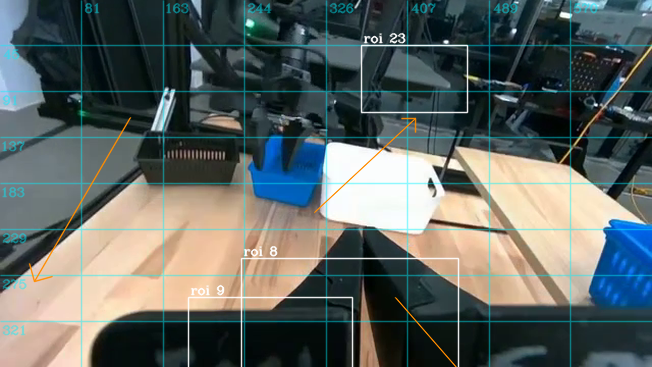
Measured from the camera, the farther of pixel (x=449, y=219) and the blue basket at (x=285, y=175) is pixel (x=449, y=219).
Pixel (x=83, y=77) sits 0.692 m from the camera.
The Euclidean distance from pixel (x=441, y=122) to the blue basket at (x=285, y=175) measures 3.400 m.
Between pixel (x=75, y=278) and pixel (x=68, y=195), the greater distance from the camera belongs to pixel (x=68, y=195).
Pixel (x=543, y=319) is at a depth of 0.035 m.
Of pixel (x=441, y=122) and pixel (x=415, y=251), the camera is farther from pixel (x=441, y=122).
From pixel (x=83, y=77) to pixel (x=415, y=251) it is 0.756 m.
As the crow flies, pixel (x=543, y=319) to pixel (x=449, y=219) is 0.610 m.
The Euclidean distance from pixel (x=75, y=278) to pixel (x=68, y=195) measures 1.839 m.
